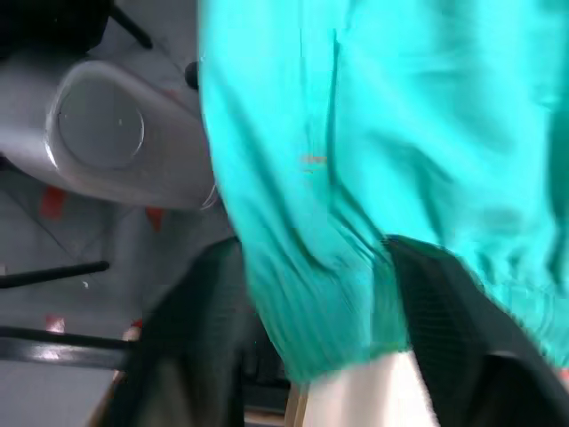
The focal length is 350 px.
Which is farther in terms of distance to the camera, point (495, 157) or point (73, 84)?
point (73, 84)

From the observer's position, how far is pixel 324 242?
0.10 meters

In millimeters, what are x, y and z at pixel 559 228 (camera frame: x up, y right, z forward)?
(-5, 89, 110)

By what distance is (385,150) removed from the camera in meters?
0.10

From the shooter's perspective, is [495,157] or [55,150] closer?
[495,157]

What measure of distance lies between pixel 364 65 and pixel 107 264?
87.6cm

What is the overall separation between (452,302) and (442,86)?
6.3cm

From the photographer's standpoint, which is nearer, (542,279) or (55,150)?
(542,279)

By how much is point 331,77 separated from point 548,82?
0.206 feet

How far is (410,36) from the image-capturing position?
0.325 ft

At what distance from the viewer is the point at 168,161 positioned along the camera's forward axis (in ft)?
0.88

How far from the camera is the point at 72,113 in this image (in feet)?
0.65

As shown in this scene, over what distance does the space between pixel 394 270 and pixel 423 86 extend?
0.05 meters

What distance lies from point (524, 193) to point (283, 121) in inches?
2.92

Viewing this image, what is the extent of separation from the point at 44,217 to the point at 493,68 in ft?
3.13

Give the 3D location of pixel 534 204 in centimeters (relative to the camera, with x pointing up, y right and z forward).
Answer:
(0.3, 7.7, 10.5)

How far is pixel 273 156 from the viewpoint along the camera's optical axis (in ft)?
0.33

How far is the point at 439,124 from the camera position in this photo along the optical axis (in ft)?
0.33

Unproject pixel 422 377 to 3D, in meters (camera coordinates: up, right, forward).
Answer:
(-0.037, 0.032, 0.078)

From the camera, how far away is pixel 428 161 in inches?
3.98

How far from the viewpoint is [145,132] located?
240mm
